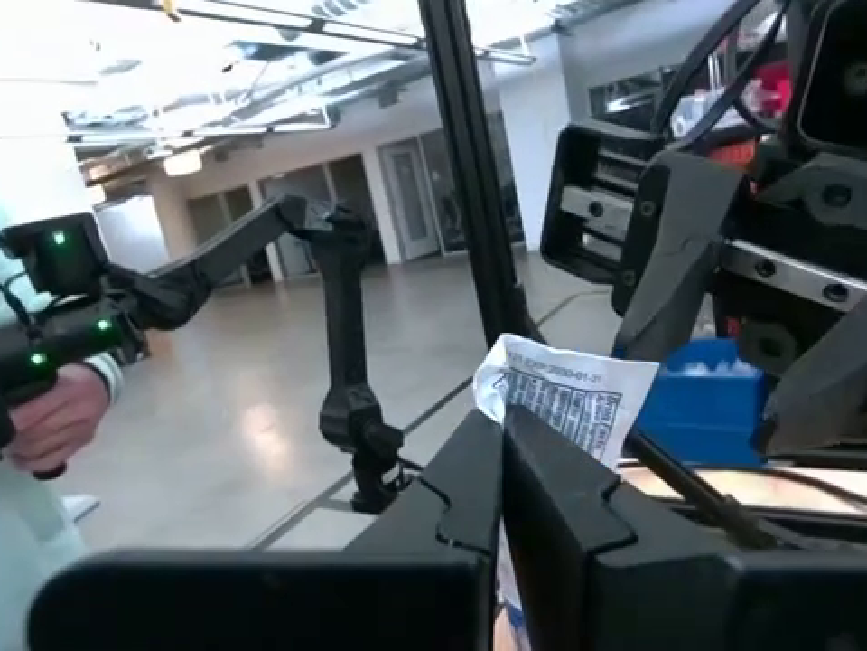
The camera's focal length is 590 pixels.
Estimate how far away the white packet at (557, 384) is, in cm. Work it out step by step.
Physical span ≈ 3.2 cm
Endpoints: (488, 356), (637, 417)
Span in pixels = √((637 − 488)² + (417 − 356)²) = 161 px
Depth = focal length × physical span ÷ span in pixels = 590 × 3.2 ÷ 161 = 11.7 cm
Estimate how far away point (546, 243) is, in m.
0.238
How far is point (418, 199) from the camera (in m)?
5.685
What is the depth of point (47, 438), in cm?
44.7
